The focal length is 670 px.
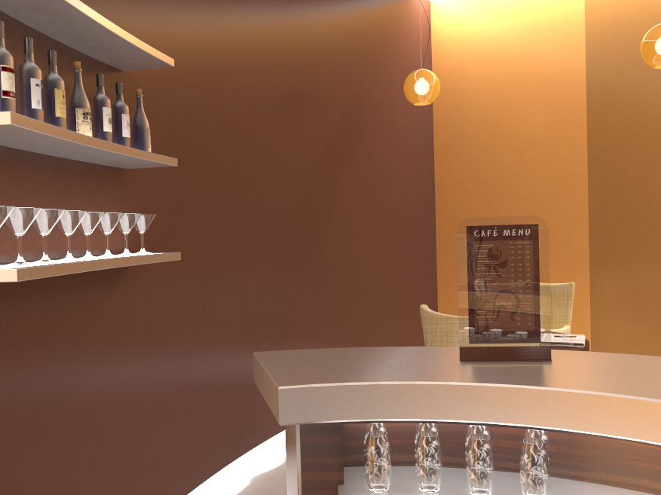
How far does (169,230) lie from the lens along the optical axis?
3.43 meters

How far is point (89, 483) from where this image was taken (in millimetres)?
2688

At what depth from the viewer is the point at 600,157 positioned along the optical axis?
5926 mm

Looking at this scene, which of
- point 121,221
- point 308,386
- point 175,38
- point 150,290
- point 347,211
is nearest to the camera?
point 308,386

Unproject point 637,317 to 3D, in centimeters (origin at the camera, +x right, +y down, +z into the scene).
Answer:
(264, 60, 580)

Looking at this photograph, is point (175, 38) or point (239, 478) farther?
point (239, 478)

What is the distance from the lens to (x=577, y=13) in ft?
19.7

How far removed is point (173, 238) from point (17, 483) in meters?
1.53

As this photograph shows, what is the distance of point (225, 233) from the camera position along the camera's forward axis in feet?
13.2

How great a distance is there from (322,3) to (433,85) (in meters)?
1.08

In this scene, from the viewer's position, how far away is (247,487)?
12.8 ft

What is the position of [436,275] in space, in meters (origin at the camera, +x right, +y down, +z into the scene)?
(1.10, 0.29, 6.91)

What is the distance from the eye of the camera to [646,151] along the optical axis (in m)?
5.71

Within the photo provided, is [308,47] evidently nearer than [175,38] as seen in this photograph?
No

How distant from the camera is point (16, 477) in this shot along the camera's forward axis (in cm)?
220

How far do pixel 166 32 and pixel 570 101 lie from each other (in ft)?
13.1

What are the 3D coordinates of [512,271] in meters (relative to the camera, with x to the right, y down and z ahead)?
(0.52, 0.07, 1.93)

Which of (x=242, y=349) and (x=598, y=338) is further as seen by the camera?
(x=598, y=338)

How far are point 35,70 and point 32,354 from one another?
96cm

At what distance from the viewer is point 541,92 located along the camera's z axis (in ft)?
20.4

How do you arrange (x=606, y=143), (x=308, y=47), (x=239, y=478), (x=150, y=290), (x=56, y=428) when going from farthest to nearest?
(x=606, y=143)
(x=308, y=47)
(x=239, y=478)
(x=150, y=290)
(x=56, y=428)

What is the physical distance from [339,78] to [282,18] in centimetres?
87

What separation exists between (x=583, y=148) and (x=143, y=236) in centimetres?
443
